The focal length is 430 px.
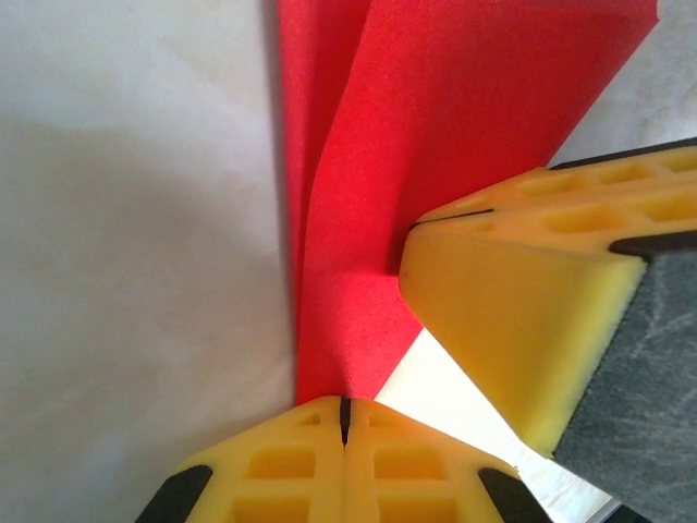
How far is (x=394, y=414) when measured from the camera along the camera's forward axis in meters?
0.081

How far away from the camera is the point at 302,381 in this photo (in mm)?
85

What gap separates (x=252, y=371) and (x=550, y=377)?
0.161ft

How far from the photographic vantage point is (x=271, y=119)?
0.063m

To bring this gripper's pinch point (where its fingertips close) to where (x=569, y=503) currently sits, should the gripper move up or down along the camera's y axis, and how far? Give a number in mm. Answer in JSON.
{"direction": "down", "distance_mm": 98}

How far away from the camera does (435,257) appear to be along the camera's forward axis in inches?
3.03

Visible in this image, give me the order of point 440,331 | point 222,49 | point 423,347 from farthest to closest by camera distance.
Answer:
point 423,347
point 440,331
point 222,49

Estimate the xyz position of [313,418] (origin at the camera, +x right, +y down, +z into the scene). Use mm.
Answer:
(-5, 29, 81)

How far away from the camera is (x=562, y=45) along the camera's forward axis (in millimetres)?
90

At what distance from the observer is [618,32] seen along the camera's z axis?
0.097 metres

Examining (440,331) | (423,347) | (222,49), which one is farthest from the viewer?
(423,347)

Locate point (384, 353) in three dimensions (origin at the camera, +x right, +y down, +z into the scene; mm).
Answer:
(10, 19, 94)

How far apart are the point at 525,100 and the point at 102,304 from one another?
3.46 inches

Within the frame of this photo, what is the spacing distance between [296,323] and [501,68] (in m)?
0.063

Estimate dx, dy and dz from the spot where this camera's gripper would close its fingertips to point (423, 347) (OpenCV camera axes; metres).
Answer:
(0.019, -0.014, 0.011)

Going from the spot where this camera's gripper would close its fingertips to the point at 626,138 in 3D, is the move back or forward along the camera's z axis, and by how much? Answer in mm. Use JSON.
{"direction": "forward", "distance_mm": 31}

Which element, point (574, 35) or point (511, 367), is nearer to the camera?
point (511, 367)

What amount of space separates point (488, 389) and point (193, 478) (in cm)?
4.8

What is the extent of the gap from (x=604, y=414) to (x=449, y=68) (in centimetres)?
6.1

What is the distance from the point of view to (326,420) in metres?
0.080

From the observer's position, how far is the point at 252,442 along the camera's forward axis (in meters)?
0.071

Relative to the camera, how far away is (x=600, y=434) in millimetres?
62

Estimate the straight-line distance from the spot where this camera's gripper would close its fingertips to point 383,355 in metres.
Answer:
0.017

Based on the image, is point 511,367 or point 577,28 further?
point 577,28

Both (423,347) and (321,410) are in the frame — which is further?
(423,347)

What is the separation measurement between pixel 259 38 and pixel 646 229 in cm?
5.9

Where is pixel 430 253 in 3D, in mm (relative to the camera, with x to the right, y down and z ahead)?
(16, -2, 77)
